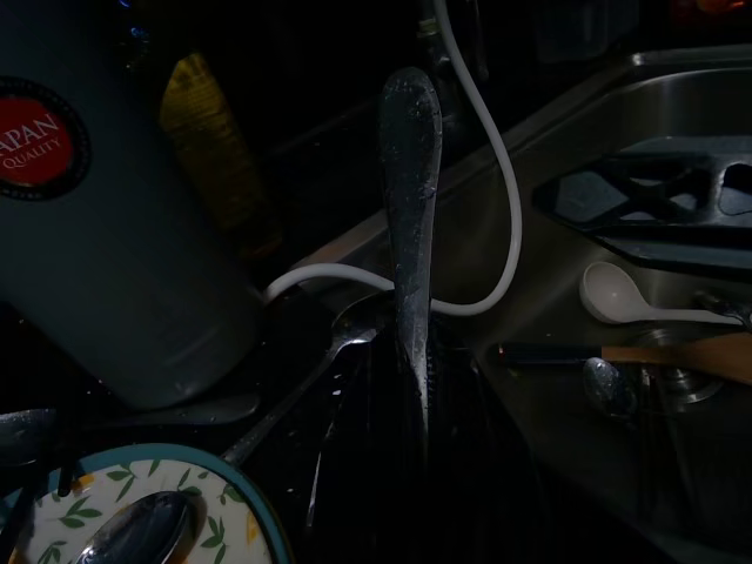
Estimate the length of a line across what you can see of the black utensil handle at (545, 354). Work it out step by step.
Real size ≈ 10.0 cm
Edge pixels: (499, 354), (599, 354)
Size in pixels = 599 − 499 = 100 px
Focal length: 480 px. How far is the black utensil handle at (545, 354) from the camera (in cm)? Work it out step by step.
Depth = focal length × real size / size in pixels = 480 × 10.0 / 100 = 48.0 cm
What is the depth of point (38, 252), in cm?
21.3
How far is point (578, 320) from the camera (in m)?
0.551
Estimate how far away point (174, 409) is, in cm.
27.4
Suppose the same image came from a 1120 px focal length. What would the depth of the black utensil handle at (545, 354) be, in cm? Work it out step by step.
Depth = focal length × real size / size in pixels = 1120 × 10.0 / 100 = 112.0 cm
